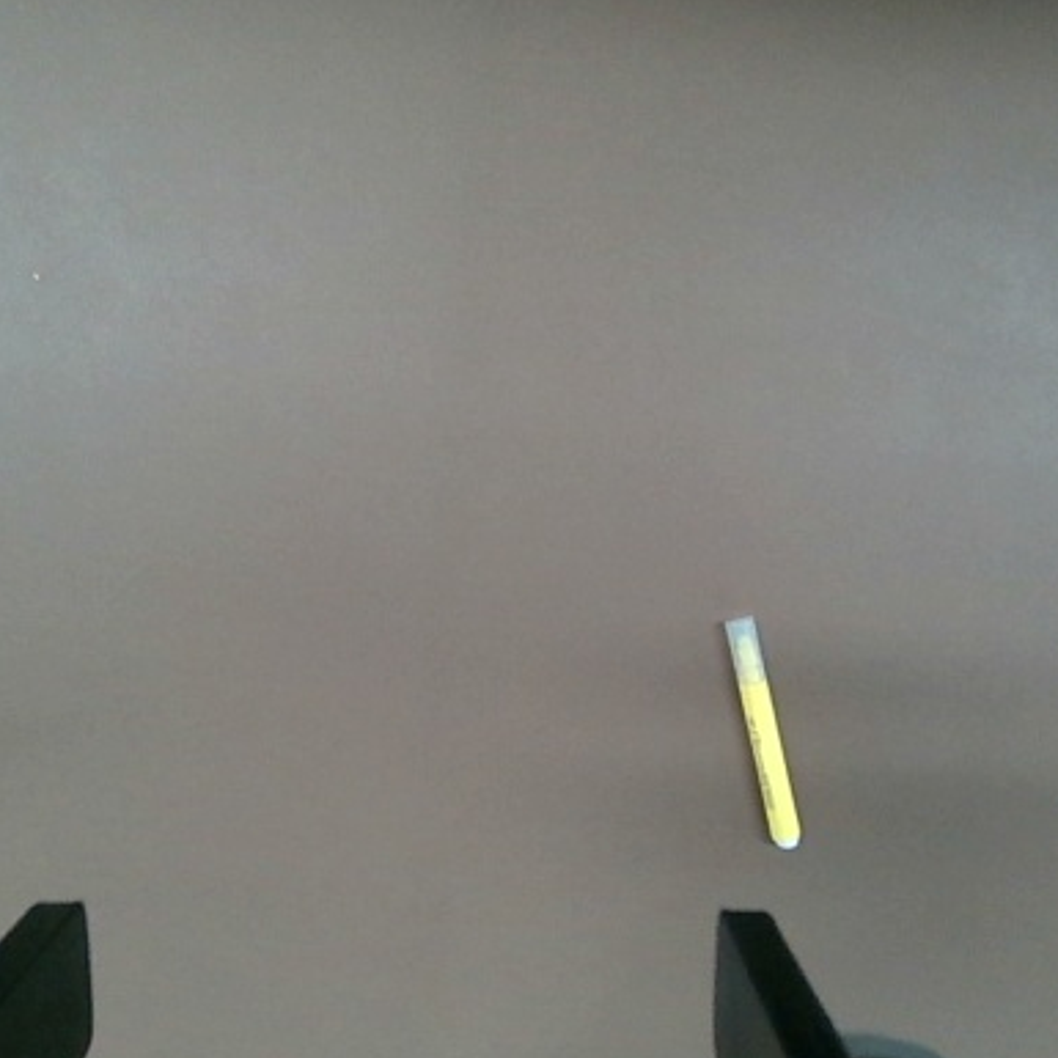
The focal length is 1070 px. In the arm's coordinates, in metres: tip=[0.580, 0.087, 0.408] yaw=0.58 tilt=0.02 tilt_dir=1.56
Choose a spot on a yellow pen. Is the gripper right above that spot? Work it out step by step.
Yellow pen: at (743, 633)
Where the gripper would land: (449, 585)
Gap right in the image ≈ 0.158 m
Gap up in the image ≈ -0.028 m
Image right, in the arm's axes = (cos(yaw), sin(yaw)) = (cos(0.58), sin(0.58)) = (0.836, 0.548)
Image up, in the arm's axes = (-sin(yaw), cos(yaw)) = (-0.548, 0.836)
Move = gap right × image right + gap up × image up = 0.158 × (0.836, 0.548) + (-0.028) × (-0.548, 0.836) = (0.147, 0.063) m
New position = tip + move = (0.580, 0.087) + (0.147, 0.063) = (0.727, 0.150) m
Distance to move = √(0.147² + 0.063²) = 0.160 m
Lined up (within 0.02 m)? 0.160 ≥ 0.02, so no
